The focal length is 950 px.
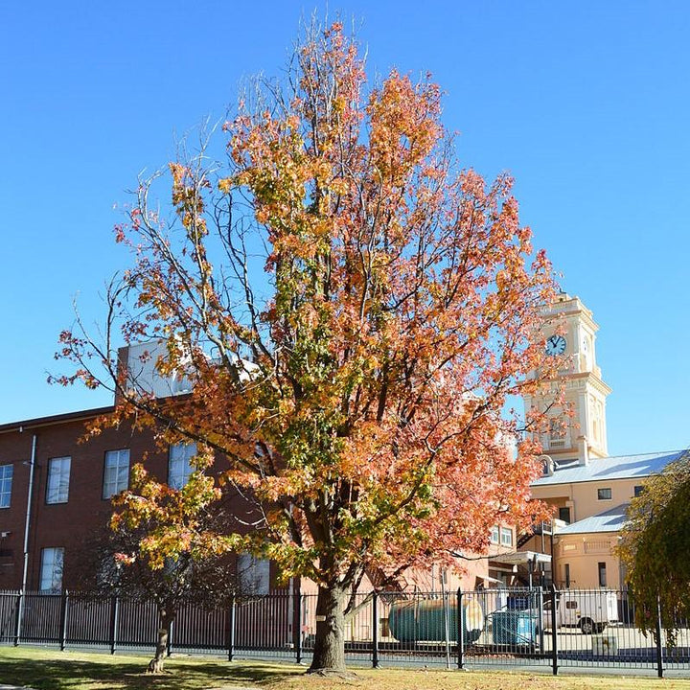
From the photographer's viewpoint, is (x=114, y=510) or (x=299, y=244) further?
(x=114, y=510)

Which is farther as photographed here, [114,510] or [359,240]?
[114,510]

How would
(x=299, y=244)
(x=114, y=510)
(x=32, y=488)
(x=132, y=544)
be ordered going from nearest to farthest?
(x=299, y=244)
(x=132, y=544)
(x=114, y=510)
(x=32, y=488)

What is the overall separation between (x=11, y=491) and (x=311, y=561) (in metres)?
26.9

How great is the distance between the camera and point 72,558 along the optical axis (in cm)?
2862

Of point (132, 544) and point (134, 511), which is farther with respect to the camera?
point (132, 544)

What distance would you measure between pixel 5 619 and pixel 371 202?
21775mm

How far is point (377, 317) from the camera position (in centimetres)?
1881

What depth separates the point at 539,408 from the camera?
2252cm

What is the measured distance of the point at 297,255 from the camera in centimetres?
1773

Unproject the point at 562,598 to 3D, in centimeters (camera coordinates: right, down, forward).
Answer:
(932, 1088, 4056)

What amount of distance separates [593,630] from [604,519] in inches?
1405

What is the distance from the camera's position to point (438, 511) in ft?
60.7

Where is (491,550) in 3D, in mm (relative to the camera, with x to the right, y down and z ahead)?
(8022, 11283, 51875)

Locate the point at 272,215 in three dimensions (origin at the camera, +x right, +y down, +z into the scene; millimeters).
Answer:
(-1388, -2490, 18125)

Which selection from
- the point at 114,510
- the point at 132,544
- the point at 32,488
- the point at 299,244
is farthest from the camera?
the point at 32,488

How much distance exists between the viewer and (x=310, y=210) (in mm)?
19500

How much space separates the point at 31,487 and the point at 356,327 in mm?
26433

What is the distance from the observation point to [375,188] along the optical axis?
1998cm

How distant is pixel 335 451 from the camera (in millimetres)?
17172

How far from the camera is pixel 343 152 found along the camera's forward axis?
800 inches

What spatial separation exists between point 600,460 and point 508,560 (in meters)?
29.2

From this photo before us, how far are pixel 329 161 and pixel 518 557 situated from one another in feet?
117
